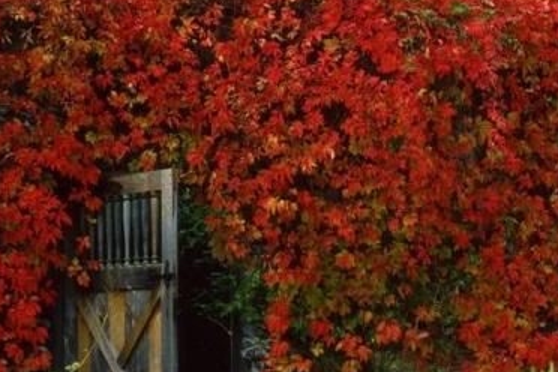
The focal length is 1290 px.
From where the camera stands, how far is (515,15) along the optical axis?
9.96 meters

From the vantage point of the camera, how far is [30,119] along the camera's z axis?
945 centimetres

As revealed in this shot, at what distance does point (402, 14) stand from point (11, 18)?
2.90 metres

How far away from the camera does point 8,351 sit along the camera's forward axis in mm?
8988

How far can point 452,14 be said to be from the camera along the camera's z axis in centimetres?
972

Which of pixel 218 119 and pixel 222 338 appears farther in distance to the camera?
pixel 222 338

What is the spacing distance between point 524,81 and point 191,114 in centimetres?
267

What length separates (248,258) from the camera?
31.8ft

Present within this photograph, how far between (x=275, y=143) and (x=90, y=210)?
1461 millimetres

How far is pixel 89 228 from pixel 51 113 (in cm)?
91

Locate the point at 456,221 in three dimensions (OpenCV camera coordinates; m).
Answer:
(1.36, 0.27, 9.85)

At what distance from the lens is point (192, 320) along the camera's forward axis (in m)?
12.6

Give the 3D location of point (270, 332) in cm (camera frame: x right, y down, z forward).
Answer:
(-6, 109, 954)

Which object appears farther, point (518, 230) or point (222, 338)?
point (222, 338)

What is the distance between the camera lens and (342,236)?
944 cm

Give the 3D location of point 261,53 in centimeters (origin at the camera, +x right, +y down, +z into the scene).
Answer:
(-13, -99, 957)

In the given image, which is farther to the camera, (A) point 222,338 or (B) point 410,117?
(A) point 222,338

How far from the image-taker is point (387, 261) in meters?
9.57

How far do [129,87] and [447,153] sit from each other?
2427 mm

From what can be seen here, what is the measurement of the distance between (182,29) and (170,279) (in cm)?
194

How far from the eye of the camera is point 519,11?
10.0 metres
